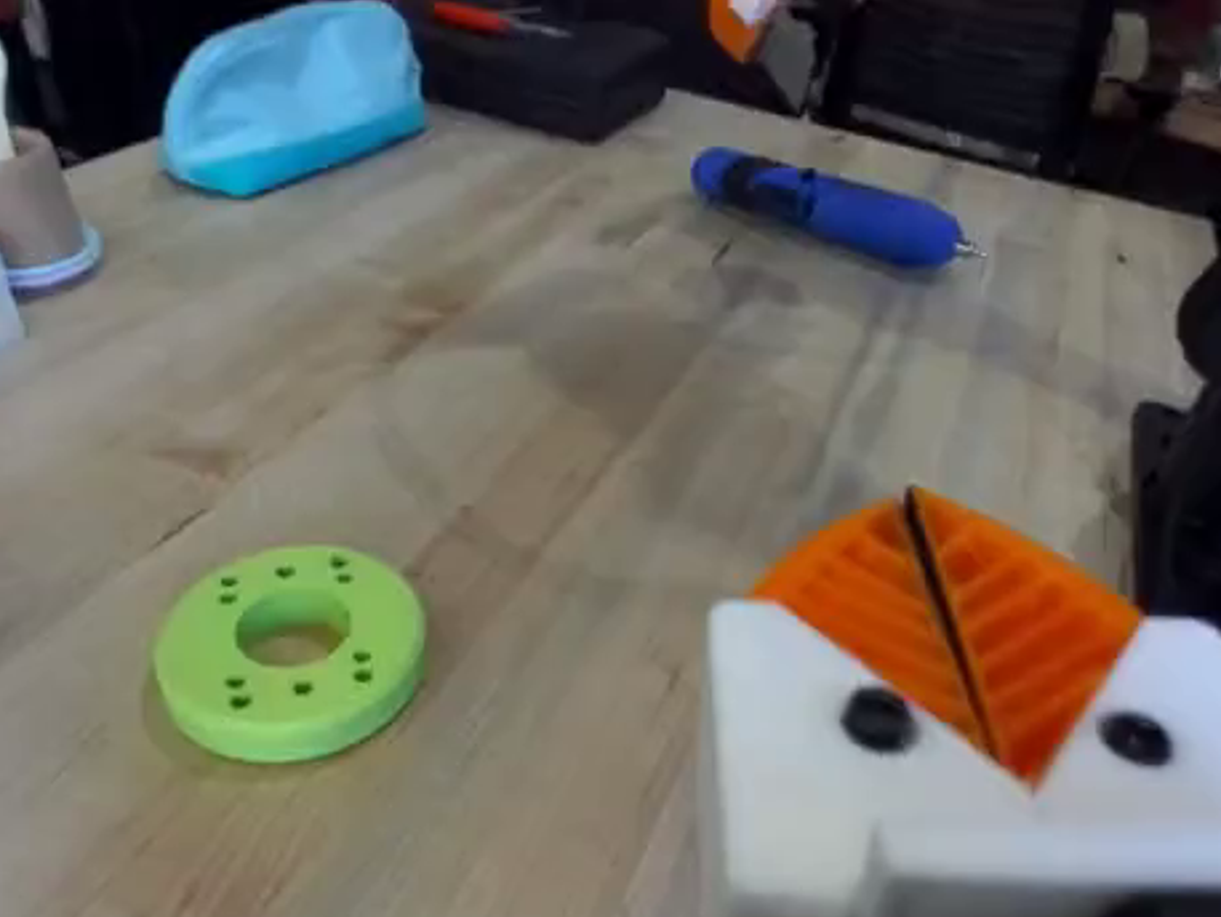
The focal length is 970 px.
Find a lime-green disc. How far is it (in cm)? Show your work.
Position in the image: (262, 713)
Edge pixels: (155, 654), (422, 654)
Size in pixels = 422 - 155 = 267 px
Actual size ~ 8.6 cm
Depth = focal length * actual size / size in pixels = 970 * 8.6 / 267 = 31.2 cm
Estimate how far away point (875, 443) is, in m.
0.51
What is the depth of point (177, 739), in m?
0.32
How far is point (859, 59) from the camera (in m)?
1.66
